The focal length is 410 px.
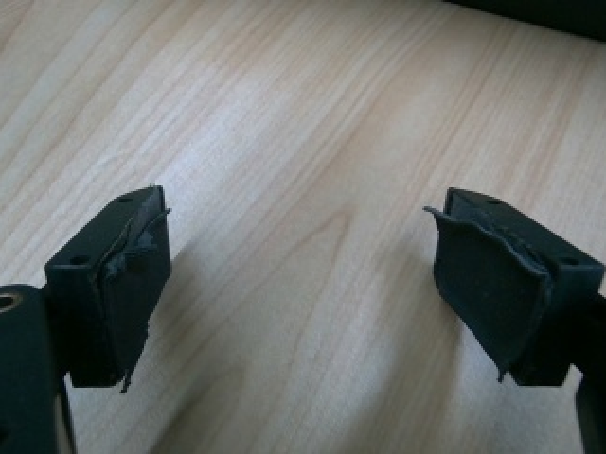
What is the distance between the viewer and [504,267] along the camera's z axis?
0.076 meters

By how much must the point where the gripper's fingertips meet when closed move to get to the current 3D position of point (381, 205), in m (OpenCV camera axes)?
(0.019, -0.014, 0.000)

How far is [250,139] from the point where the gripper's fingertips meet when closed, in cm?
3.8

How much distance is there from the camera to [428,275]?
106 millimetres

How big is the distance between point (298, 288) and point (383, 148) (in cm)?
5.0

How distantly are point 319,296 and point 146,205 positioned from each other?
0.151ft

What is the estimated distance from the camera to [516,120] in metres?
0.130

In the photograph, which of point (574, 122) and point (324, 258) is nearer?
point (324, 258)

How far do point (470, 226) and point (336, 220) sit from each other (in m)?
0.036

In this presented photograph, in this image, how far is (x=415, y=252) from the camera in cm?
10.9

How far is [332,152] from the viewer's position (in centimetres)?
12.0

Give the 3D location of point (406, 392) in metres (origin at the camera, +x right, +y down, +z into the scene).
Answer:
(0.023, 0.037, 0.094)

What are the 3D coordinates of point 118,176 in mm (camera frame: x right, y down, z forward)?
(-52, -14, 112)

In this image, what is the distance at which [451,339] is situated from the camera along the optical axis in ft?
0.328

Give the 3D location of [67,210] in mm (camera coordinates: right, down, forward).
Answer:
(-63, -4, 106)

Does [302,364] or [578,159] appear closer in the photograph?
[302,364]

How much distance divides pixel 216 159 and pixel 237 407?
0.215 ft

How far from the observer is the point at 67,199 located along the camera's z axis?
0.108m

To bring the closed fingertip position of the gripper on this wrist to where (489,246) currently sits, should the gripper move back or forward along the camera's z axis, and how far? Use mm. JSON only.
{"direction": "back", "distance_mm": 34}

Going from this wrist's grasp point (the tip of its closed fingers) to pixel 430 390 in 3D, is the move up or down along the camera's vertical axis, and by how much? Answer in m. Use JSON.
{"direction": "down", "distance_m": 0.030}

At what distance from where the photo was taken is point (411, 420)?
3.60 inches

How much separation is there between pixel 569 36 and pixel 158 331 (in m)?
0.164

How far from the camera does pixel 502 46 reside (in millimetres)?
144

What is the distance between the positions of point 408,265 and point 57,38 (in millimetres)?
134
